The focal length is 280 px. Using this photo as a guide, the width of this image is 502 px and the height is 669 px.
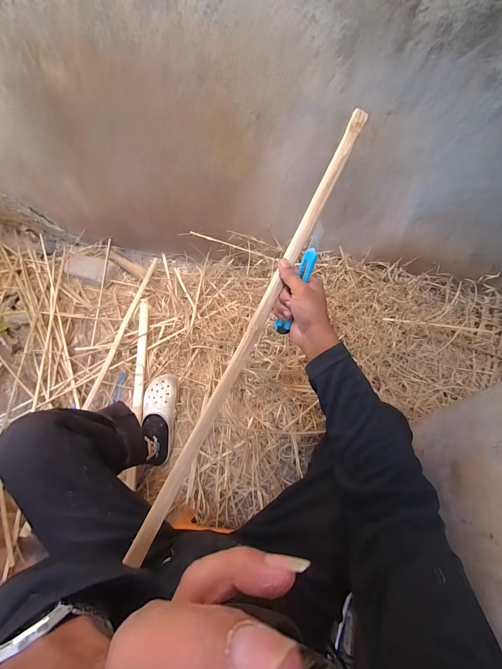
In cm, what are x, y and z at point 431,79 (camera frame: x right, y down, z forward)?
(34.6, -48.9, 54.5)

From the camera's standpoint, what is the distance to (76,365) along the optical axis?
995 mm

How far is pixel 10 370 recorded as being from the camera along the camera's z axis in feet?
3.170

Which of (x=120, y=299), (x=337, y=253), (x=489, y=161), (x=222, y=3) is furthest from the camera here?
(x=120, y=299)

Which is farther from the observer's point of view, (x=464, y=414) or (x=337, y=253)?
(x=337, y=253)

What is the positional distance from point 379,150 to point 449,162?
0.530ft

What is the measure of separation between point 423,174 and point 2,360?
139.7 cm

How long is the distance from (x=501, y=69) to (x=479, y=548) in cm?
77.9

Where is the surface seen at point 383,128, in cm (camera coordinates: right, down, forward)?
(29.4, -46.0, 63.5)

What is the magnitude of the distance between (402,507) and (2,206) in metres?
1.606

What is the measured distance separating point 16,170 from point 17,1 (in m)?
0.541

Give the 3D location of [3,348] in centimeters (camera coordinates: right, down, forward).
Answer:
(-86.1, 4.9, 99.1)

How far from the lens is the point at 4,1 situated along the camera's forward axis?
1.940 feet

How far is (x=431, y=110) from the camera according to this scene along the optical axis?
586 mm

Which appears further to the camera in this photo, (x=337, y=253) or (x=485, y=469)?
(x=337, y=253)

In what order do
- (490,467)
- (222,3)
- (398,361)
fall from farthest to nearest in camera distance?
(398,361) → (222,3) → (490,467)

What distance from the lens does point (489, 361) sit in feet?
2.815

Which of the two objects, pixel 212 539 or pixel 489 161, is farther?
pixel 489 161

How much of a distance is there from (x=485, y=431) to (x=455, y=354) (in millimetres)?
599

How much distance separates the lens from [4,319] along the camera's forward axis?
105.5 centimetres

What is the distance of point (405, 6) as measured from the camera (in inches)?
18.71

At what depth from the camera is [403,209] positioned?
78.9 centimetres

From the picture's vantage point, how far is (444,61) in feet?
1.708
